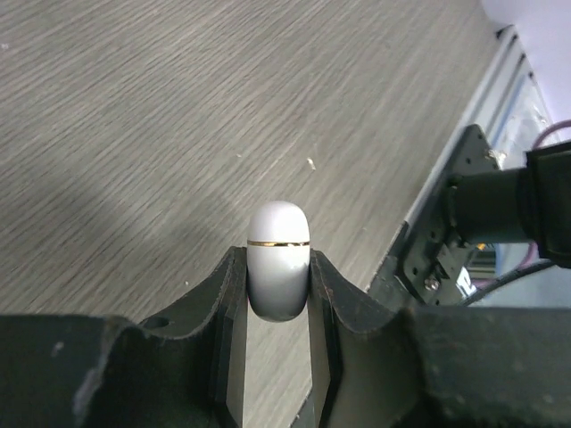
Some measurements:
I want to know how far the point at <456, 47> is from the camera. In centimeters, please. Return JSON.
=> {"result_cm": 36.7}
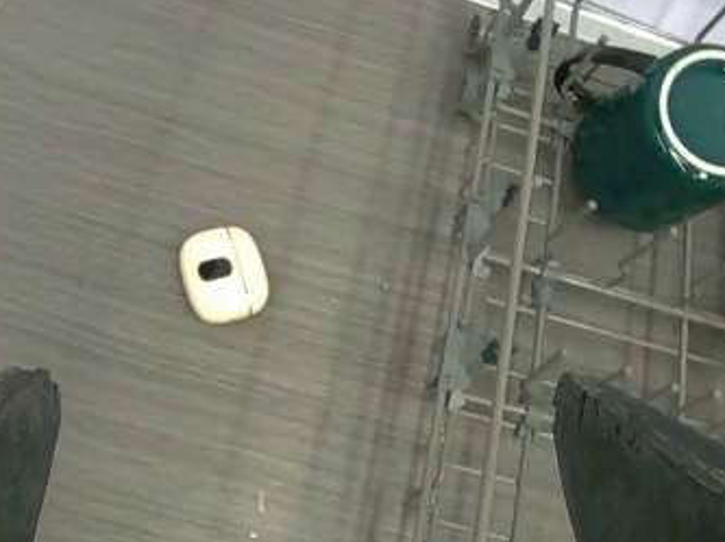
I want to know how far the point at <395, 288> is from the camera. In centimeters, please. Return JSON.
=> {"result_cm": 51.0}
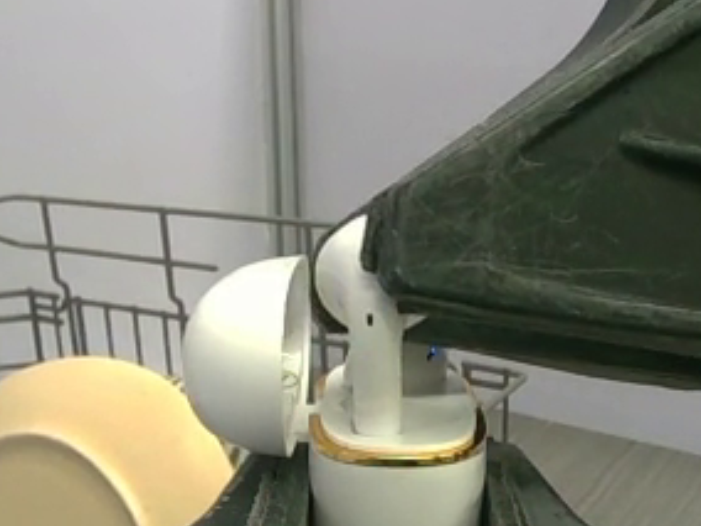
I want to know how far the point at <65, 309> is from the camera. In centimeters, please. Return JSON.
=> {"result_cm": 76.6}
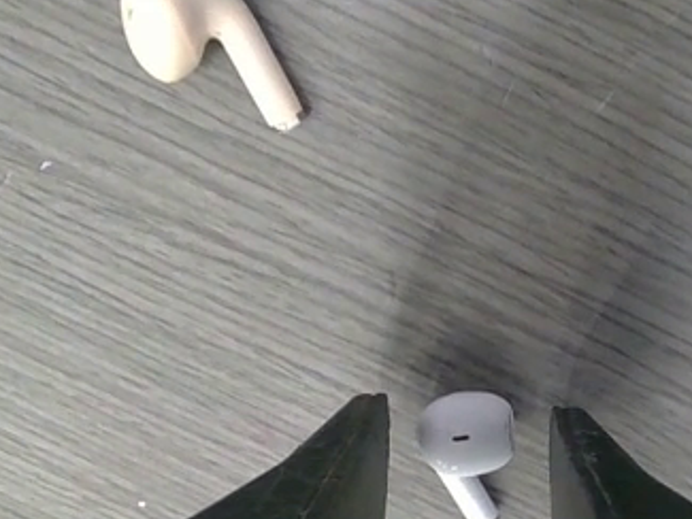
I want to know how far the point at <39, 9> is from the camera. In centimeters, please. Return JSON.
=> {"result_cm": 15.0}
